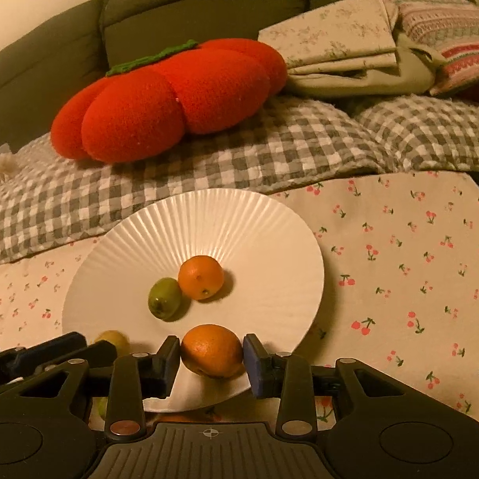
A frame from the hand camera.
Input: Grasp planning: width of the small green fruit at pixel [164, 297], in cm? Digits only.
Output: 2.6
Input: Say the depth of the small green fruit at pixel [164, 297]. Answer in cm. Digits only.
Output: 22.6
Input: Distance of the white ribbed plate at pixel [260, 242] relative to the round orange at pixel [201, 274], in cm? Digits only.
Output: 5.9
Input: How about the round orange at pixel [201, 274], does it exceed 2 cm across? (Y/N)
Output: Y
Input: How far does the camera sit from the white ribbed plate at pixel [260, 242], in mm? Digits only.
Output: 242
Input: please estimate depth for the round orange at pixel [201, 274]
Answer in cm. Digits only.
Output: 22.2
